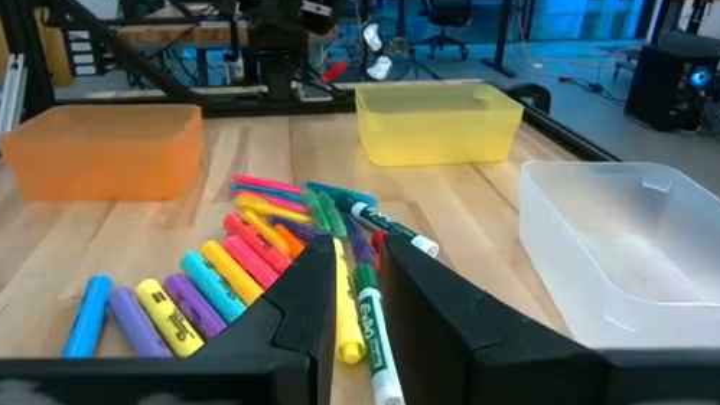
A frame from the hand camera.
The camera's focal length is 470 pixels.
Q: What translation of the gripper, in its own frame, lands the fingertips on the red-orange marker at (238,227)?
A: It's 8.0 cm to the left, 12.5 cm down and 26.8 cm forward in the gripper's frame.
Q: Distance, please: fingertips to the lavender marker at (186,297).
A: The lavender marker at (186,297) is 25.0 cm away.
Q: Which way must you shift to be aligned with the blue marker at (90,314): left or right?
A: For the blue marker at (90,314), it's left.
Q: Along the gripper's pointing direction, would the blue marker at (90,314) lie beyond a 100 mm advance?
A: Yes.
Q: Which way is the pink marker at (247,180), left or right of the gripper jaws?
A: Going by the photo, left.
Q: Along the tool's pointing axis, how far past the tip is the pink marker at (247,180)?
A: 37.9 cm from the fingertips.
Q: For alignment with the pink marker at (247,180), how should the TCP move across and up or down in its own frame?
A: The sideways and vertical offset from the gripper's axis to the pink marker at (247,180) is 8.9 cm to the left and 12.4 cm down.
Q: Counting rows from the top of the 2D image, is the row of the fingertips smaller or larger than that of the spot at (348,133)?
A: The row number is larger for the fingertips.
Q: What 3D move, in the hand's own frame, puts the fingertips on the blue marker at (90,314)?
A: In gripper coordinates, the offset from the fingertips to the blue marker at (90,314) is 16.5 cm to the left, 14.0 cm down and 16.6 cm forward.
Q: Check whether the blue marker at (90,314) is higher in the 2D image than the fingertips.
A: No.
